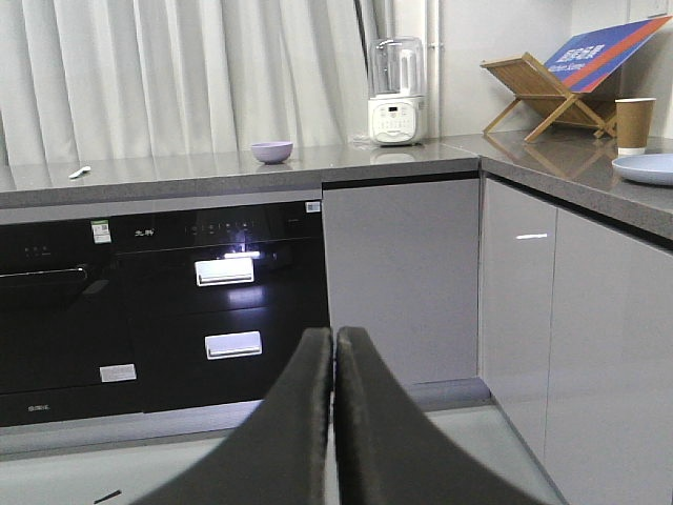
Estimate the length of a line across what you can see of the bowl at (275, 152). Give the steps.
Physical size ~ 11.3 cm
Edge pixels: (254, 155), (291, 151)
Size in pixels = sqrt((291 - 254)**2 + (155 - 151)**2) = 37 px
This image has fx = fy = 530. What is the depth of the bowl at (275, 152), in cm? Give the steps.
Distance = focal length * physical size / size in pixels = 530 * 11.3 / 37 = 161.9 cm
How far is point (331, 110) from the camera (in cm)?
203.5
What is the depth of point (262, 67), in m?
1.968
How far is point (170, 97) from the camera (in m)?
1.991
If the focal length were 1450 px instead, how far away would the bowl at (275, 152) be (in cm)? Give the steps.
Distance = focal length * physical size / size in pixels = 1450 * 11.3 / 37 = 442.8 cm
